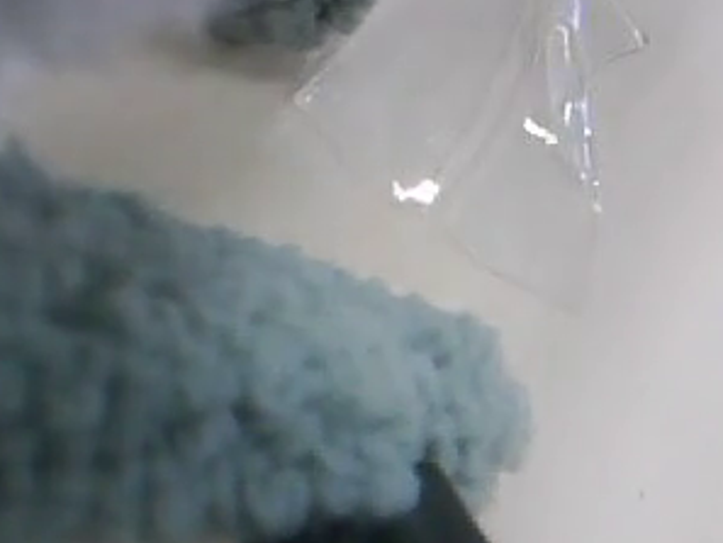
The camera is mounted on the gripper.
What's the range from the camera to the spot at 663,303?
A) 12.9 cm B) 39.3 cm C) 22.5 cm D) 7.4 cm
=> C
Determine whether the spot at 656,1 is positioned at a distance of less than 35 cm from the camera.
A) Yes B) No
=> A
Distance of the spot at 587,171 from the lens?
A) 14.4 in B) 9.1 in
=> B
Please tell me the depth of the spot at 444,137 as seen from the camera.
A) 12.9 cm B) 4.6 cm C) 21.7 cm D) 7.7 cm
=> C
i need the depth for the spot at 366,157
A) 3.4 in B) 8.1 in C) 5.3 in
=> B
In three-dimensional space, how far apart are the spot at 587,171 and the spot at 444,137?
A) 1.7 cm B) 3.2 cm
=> B
